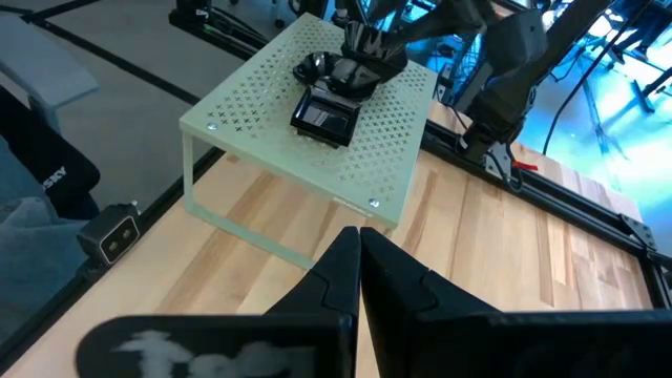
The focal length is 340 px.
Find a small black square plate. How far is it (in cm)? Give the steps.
Pixel: (326, 114)
Opposite edges: (297, 106), (354, 128)
Span in pixels = sqrt((354 - 297)^2 + (128 - 106)^2) = 61 px
Actual span: about 6.2 cm
Depth = focal length * actual span / span in pixels = 340 * 6.2 / 61 = 34.6 cm
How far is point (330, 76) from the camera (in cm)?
37.9
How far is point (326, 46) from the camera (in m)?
0.48
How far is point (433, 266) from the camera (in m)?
0.48
